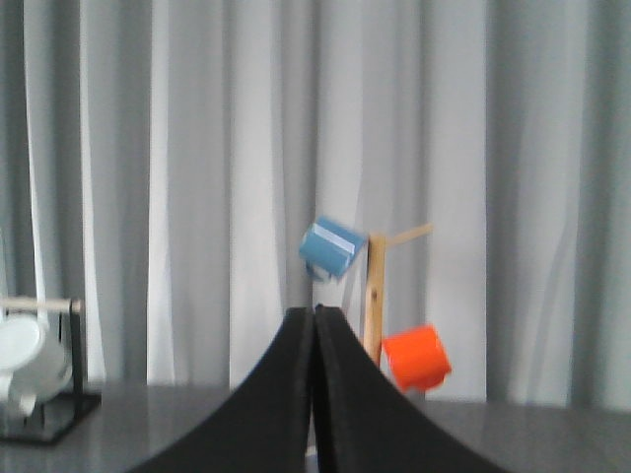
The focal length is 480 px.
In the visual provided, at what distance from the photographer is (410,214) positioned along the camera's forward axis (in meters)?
0.769

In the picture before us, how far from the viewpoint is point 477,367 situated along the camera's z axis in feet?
2.474

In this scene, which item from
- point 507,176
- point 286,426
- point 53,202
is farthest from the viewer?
point 53,202

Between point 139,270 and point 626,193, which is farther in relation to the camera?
point 139,270

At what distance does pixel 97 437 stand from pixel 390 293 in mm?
468

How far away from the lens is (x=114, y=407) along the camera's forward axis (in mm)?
730

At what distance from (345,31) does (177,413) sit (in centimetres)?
61.1

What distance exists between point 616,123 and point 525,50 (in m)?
0.168

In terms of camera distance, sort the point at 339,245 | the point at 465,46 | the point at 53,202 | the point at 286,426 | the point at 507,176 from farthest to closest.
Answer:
the point at 53,202, the point at 507,176, the point at 465,46, the point at 339,245, the point at 286,426

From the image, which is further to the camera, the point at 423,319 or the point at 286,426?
the point at 423,319

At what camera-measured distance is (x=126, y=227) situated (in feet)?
2.671

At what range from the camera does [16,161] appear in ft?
2.626

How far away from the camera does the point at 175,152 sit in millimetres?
747

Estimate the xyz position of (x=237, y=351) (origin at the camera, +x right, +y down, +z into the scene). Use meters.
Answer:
(-0.125, 0.210, 0.810)

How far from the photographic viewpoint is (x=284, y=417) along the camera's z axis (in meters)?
0.069

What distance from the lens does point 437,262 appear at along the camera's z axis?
2.432 feet

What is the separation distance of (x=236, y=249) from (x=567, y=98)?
0.537 meters

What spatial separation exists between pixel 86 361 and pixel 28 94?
442 millimetres

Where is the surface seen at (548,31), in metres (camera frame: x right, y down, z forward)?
(0.333, -0.274, 0.691)

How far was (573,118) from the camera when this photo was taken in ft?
2.274

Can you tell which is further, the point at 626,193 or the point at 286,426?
the point at 626,193

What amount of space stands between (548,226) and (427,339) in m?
0.271

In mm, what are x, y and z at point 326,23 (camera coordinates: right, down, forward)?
(21, -295, 713)
